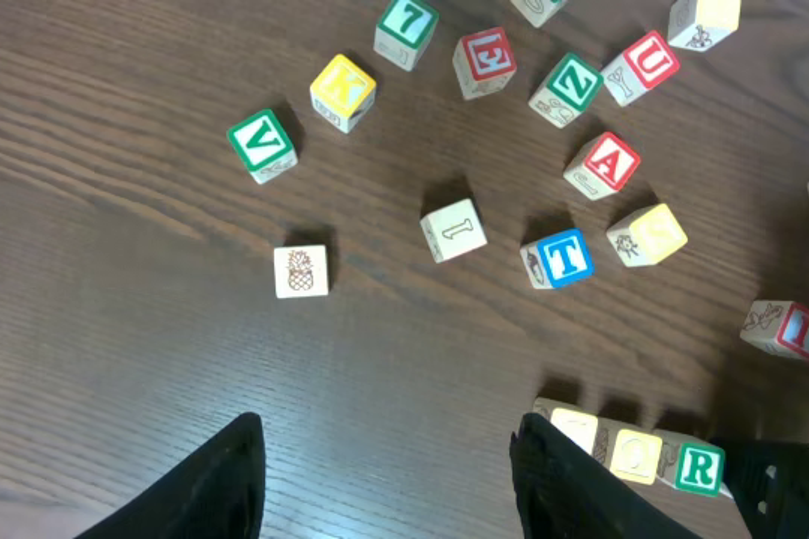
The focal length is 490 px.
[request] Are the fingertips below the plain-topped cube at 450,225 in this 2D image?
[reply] Yes
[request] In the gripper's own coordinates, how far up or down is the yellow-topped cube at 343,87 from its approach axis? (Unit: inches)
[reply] up by 1.6
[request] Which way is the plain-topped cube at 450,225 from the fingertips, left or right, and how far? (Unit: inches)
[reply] right by 1.6
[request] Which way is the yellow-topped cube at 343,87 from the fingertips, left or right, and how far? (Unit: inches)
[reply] left by 1.0
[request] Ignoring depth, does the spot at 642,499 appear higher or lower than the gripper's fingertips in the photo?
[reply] Lower
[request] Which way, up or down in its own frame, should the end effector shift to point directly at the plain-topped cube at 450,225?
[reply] down
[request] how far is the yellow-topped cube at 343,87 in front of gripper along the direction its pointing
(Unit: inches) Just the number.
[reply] 9.6
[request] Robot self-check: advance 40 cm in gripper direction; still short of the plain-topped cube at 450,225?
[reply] No
